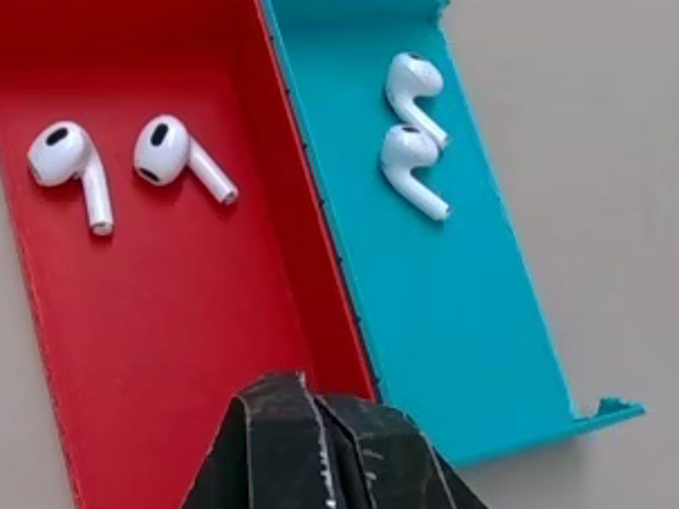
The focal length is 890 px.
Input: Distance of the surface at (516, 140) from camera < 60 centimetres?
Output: yes
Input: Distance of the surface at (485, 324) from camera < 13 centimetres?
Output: no
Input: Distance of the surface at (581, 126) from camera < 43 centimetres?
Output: yes
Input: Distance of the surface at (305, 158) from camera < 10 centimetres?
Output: no
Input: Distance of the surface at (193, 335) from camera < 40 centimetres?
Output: yes
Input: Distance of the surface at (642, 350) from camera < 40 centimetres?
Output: yes
